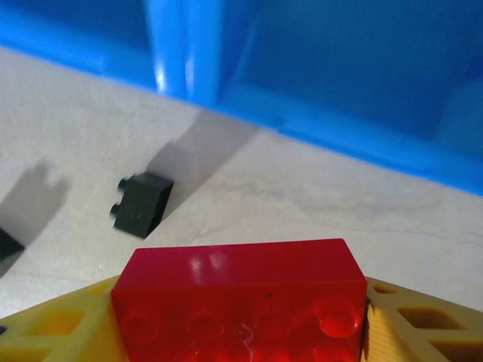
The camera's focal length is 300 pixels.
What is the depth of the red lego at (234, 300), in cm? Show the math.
Real size ≈ 6.2 cm
Endpoints: (112, 300), (365, 300)
Size in the image = 365 − 112 = 253 px
Distance from the camera = focal length × real size / size in the image = 300 × 6.2 / 253 = 7.4 cm
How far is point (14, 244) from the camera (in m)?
0.20
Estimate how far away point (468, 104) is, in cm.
16.8
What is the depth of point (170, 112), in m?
0.19
